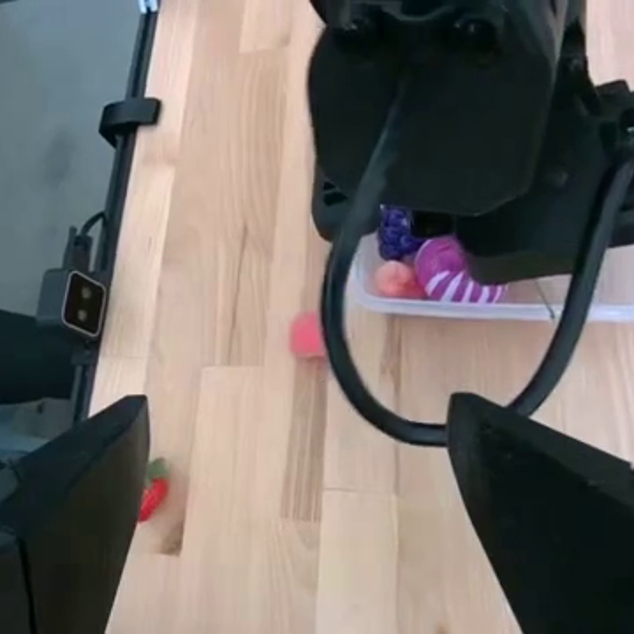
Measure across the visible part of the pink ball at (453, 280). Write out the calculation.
True span ≈ 4.5 cm
Edges: (421, 250), (479, 304)
Apparent span = √((479 - 421)² + (304 - 250)²) = 79 px
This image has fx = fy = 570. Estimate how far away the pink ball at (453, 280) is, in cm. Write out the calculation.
Distance from the camera = focal length · true span / apparent span = 570 · 4.5 / 79 = 32.5 cm
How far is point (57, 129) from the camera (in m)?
1.745
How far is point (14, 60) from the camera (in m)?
1.926
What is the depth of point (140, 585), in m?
0.386
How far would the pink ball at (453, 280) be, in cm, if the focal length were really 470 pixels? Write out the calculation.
Distance from the camera = focal length · true span / apparent span = 470 · 4.5 / 79 = 26.8 cm
